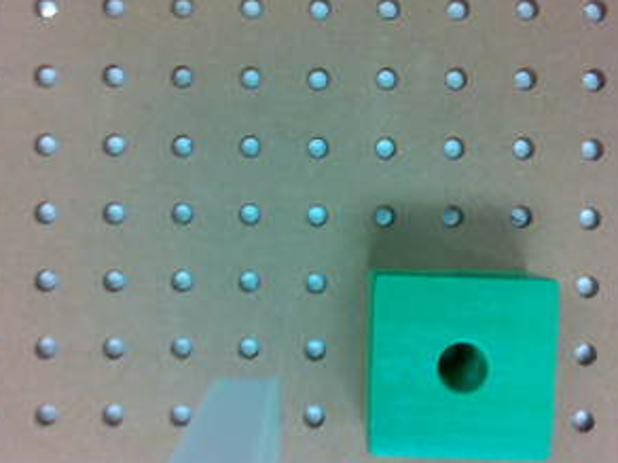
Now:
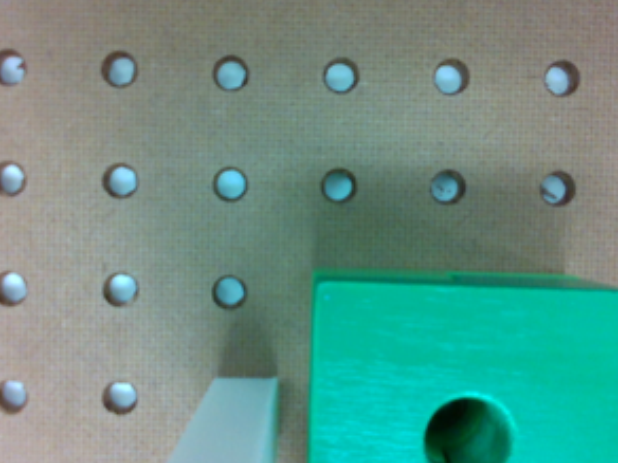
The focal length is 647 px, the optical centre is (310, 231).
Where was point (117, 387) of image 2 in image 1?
[244, 343]
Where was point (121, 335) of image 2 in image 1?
[250, 309]
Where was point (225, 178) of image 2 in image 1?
[313, 211]
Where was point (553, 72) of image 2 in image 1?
[518, 144]
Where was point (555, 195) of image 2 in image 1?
[520, 221]
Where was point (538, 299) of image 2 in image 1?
[503, 285]
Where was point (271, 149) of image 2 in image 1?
[342, 194]
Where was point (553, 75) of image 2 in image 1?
[518, 145]
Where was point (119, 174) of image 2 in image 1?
[247, 210]
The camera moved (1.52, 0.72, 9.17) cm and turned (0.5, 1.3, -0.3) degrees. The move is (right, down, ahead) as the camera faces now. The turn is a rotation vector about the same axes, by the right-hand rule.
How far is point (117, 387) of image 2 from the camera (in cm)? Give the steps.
Same point in image 1: (244, 343)
Lens distortion: small
Without the rotation = (244, 343) rotated by (-0.5, -1.3, 0.3) degrees = (228, 349)
Parallax in x = 228 - 117 = 111 px
Pixels from centre = 228 - 310 = -82 px
Depth = (focal length * move right - pixels from centre * move ahead) / parallax = (647 * 1.52 - (-82) * 9.17) / 111 = (983.44 - (-751.94)) / 111 = 1735.38 / 111 = 15.6 cm
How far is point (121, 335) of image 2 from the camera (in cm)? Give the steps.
Same point in image 1: (250, 309)
Lens distortion: small
Without the rotation = (250, 309) rotated by (-0.5, -1.3, 0.3) degrees = (235, 315)
Parallax in x = 235 - 121 = 114 px
Pixels from centre = 235 - 310 = -75 px
Depth = (focal length * move right - pixels from centre * move ahead) / parallax = (647 * 1.52 - (-75) * 9.17) / 114 = (983.44 - (-687.75)) / 114 = 1671.19 / 114 = 14.7 cm
